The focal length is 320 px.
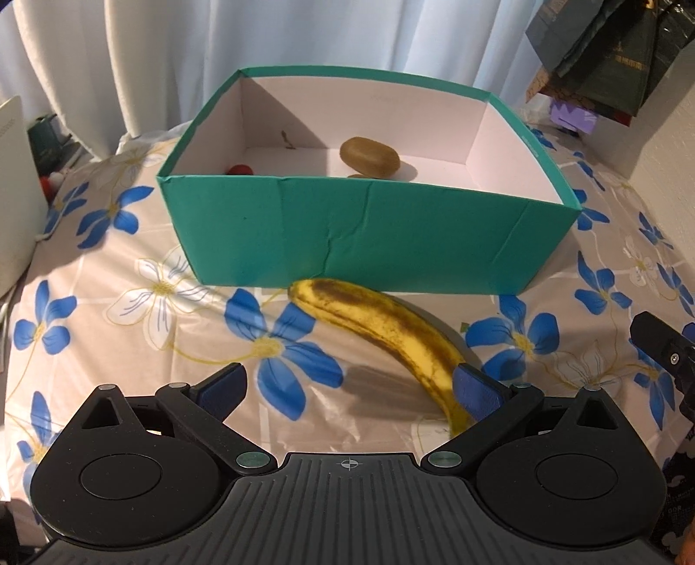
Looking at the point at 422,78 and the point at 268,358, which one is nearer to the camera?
the point at 268,358

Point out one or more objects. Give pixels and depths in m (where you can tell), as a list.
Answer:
- spotted yellow banana (391, 330): 0.209 m
- teal cardboard box (369, 235): 0.202 m
- small red fruit (240, 170)
- brown kiwi (369, 157): 0.314 m
- white appliance (13, 196)

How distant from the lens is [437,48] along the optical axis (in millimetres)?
449

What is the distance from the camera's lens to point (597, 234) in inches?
13.17

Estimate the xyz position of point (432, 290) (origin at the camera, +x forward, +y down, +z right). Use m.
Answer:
(0.257, 0.003, 0.069)

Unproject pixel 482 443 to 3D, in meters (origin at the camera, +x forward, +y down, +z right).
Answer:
(0.068, 0.038, 0.033)

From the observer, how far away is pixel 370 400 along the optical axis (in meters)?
0.21

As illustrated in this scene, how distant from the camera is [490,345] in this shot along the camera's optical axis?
239 mm

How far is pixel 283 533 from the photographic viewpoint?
0.04 metres

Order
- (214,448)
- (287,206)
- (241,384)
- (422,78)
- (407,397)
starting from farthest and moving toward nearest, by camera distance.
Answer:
(422,78), (407,397), (287,206), (241,384), (214,448)

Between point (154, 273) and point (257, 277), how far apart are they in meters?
0.10

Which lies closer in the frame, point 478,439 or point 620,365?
point 478,439

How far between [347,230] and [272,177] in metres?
0.06

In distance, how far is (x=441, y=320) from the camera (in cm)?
24.9

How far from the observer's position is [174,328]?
22.3 centimetres

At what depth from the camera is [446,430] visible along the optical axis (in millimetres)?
199

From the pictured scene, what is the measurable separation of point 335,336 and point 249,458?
17.2cm

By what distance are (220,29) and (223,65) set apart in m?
0.06
